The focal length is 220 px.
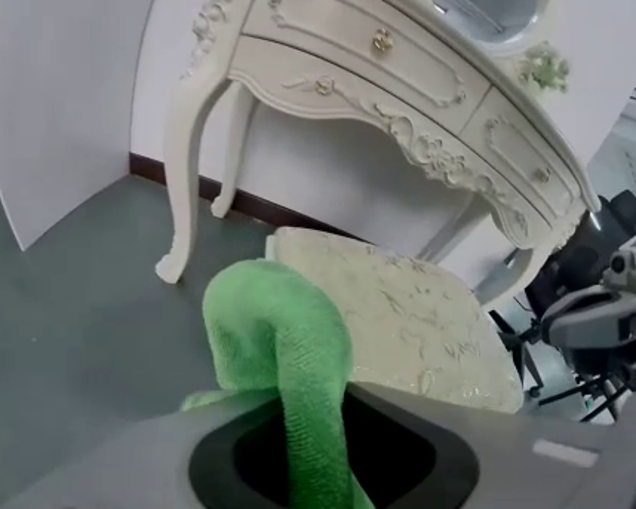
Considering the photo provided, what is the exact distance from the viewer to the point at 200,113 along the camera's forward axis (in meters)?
0.344

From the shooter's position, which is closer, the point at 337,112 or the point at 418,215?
the point at 337,112

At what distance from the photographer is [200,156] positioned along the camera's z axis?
32.78 inches

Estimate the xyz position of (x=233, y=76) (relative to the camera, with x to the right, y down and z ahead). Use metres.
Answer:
(-0.140, -0.297, 0.310)

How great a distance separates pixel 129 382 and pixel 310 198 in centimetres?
85.6

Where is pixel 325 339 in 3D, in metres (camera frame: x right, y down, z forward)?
(0.003, 0.034, 0.084)

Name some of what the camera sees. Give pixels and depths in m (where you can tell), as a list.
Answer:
- seat (402, 321): 0.210 m
- cloth (300, 389): 0.073 m
- ornate white dressing table (387, 63)

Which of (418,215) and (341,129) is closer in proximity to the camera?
(341,129)

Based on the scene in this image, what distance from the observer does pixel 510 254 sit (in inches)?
38.89

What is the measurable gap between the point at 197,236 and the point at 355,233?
2.152 feet

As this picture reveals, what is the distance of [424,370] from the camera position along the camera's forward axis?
0.178 metres

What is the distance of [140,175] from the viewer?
2.870ft

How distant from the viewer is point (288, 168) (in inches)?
33.72

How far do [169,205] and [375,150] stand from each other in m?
0.840

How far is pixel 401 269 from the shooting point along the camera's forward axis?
27.6cm

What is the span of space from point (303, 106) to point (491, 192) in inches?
16.10

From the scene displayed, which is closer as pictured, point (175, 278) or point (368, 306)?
point (368, 306)

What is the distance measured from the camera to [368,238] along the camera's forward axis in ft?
3.353
